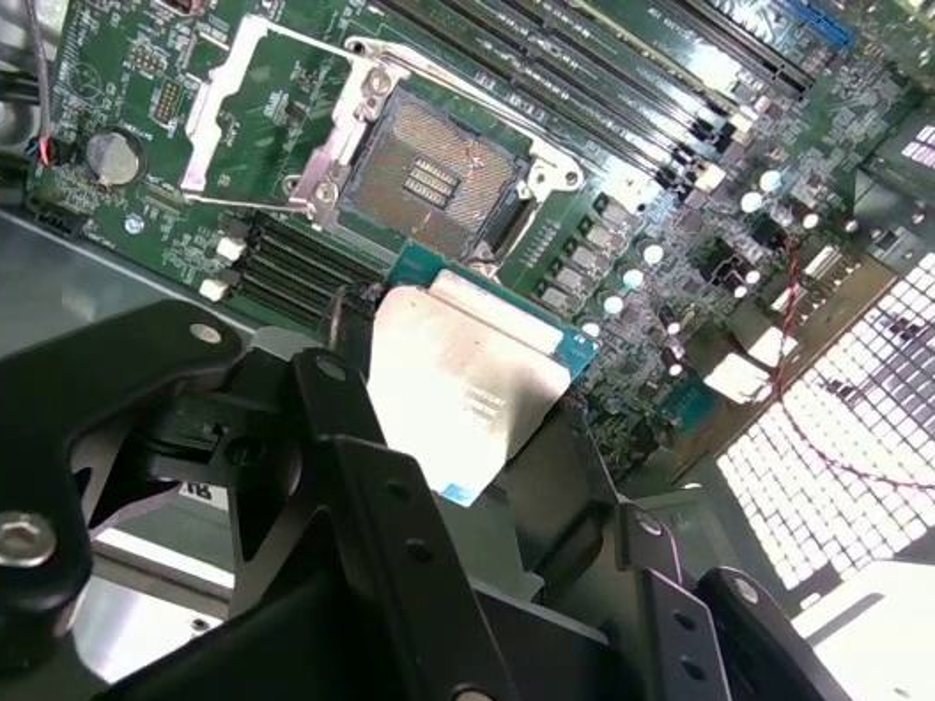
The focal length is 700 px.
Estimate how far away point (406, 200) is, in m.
0.279
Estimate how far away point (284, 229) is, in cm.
28.8
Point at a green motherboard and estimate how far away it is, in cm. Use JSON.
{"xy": [620, 160], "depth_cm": 26.9}
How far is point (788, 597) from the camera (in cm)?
24.4
